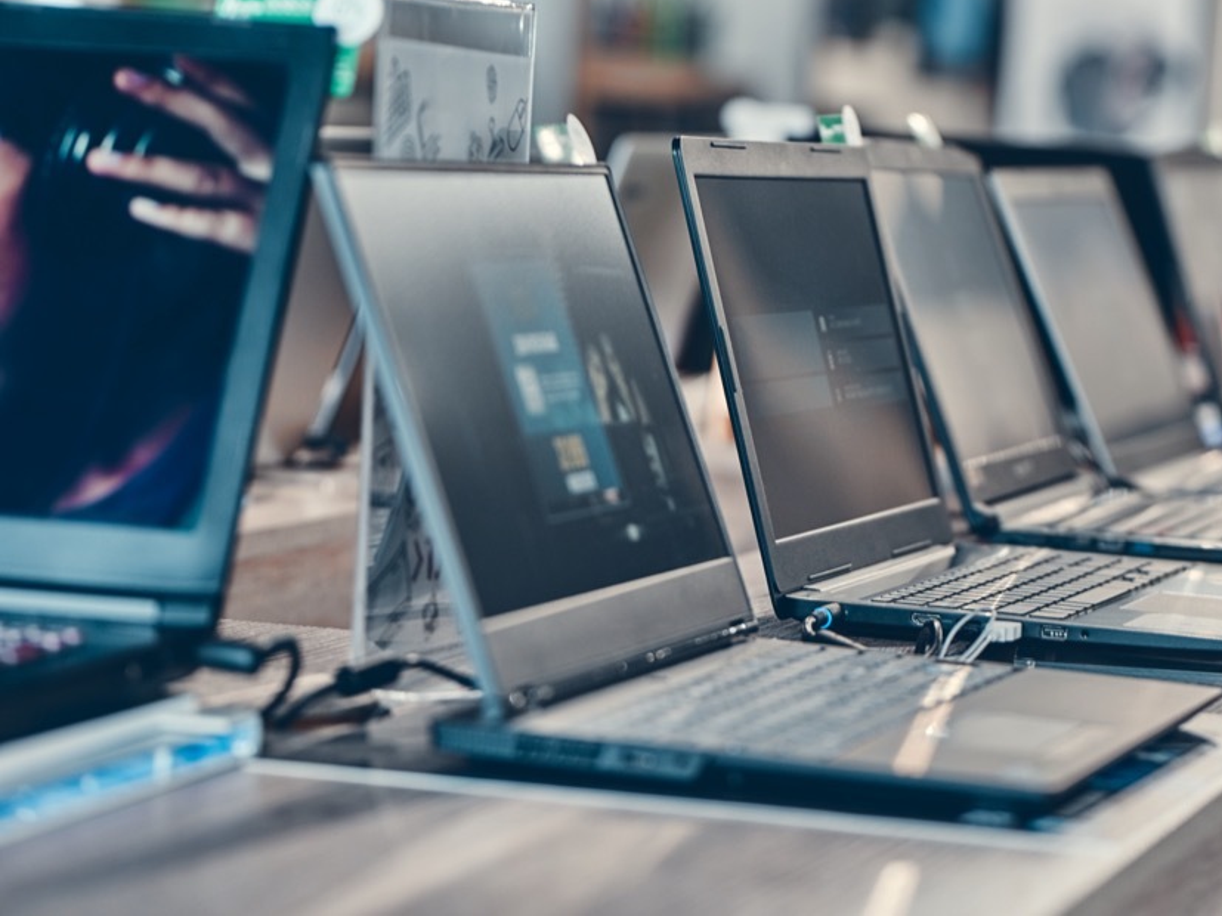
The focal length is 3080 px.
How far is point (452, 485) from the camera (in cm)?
130.4
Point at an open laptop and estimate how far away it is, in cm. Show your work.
Location: (642, 534)
Endpoints: (316, 186), (1046, 802)
Apparent size = sqrt((1046 - 316)^2 + (802 - 186)^2) = 955 px
Physical size: about 41.6 cm
Distance from the camera = focal length * physical size / apparent size = 3080 * 41.6 / 955 = 134.2 cm
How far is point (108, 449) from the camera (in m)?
1.355
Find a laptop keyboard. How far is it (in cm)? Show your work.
Location: (791, 701)
Endpoints: (593, 726), (1014, 668)
Apparent size = sqrt((1014 - 593)^2 + (726 - 668)^2) = 425 px
Physical size: about 18.3 cm
Distance from the camera = focal length * physical size / apparent size = 3080 * 18.3 / 425 = 132.6 cm
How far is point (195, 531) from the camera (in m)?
1.335
